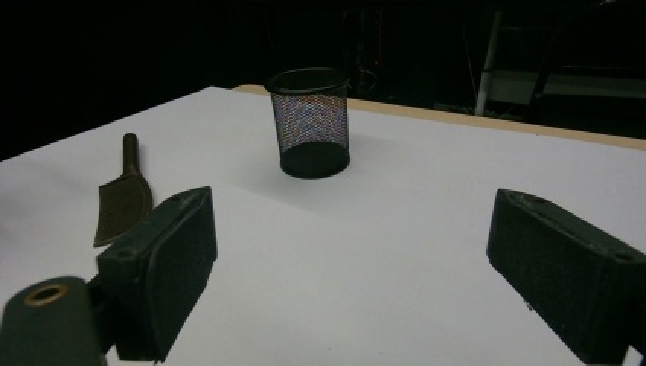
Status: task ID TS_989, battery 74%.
**Question:** Is it the case that the surface at (527, 148) lies farther from the camera than the surface at (608, 118)? Write 1 for yes and 0 for no.
**Answer:** 0

**Question:** Say whether the surface at (151, 223) sits closer to the lens than the cup at (311, 124) does. Write 1 for yes and 0 for no.
**Answer:** 1

**Question:** How far is the cup at (311, 124) from the surface at (497, 182)?
**Answer:** 195 mm

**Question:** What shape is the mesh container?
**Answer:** Roughly a cylinder

**Question:** checking depth order, the surface at (258, 125) or the spot at (122, 200) nearer the camera?
**Answer:** the spot at (122, 200)

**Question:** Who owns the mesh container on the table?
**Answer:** I can't tell who owns it from the photo.

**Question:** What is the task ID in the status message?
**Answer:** The task ID is TS_989.

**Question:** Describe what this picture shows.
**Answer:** A black mesh container and a dark object with a handle and a wide flat blade sit on a white tabletop, with two dark gripper fingers in the foreground.

